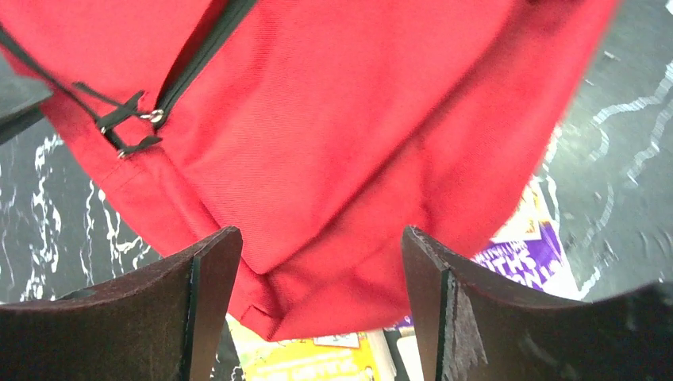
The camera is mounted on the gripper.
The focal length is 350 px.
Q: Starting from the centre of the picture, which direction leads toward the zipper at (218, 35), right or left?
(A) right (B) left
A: B
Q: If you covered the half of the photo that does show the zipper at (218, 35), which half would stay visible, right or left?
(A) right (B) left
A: A
